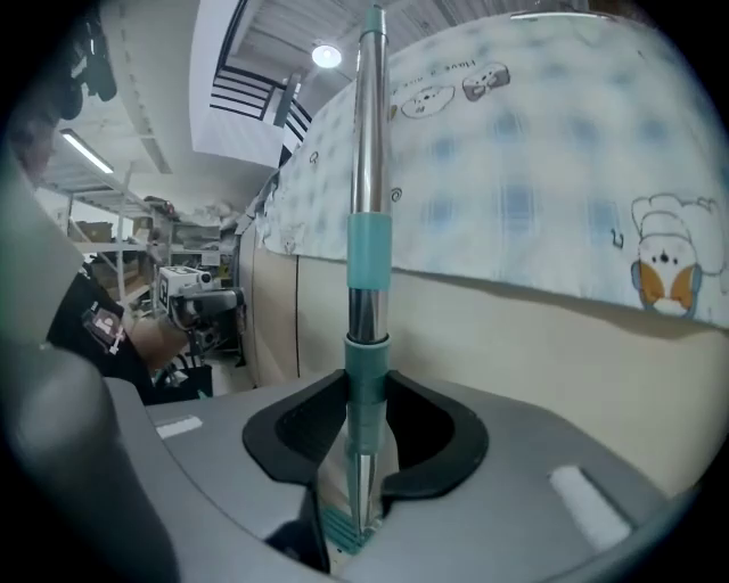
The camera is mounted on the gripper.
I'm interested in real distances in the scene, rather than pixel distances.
Question: Kindly provide the distance between the point at 432,310 and the point at 334,303.
Answer: Roughly 193 millimetres.

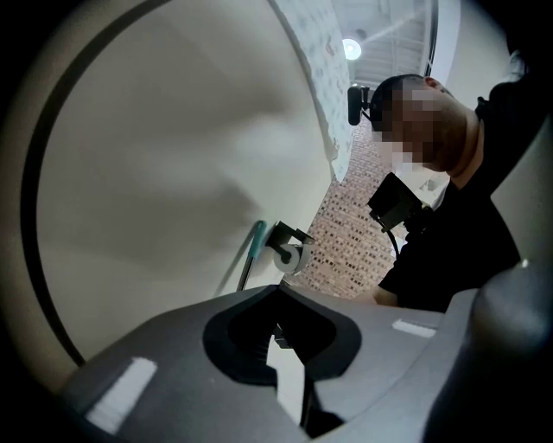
Question: Kindly provide the distance between the point at 393,259 and the point at 235,195.
Answer: Roughly 2453 millimetres.

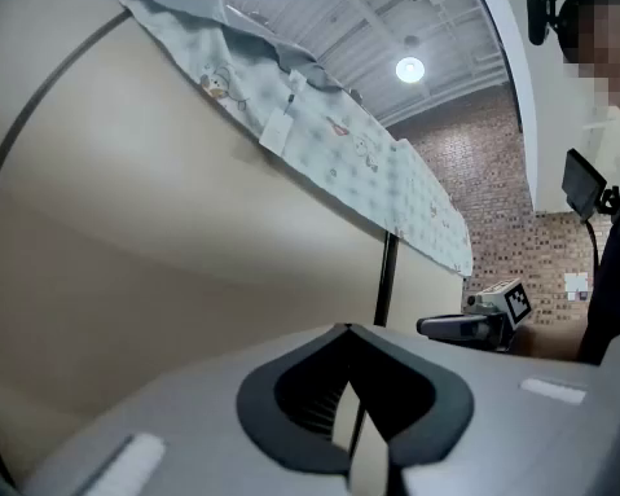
Question: Kindly provide the distance between the point at 409,165 and the point at 320,71.
Answer: Roughly 442 millimetres.

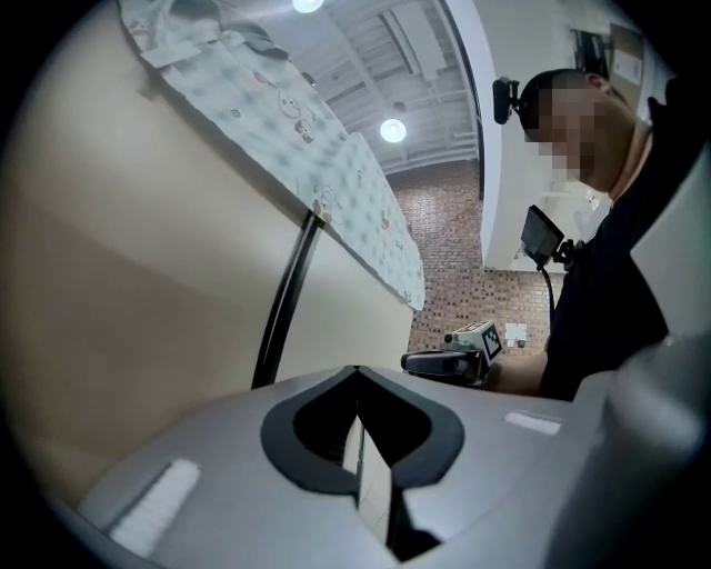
Question: Kindly provide the distance between the point at 266,240 and the point at 488,209.
Answer: Roughly 2279 millimetres.

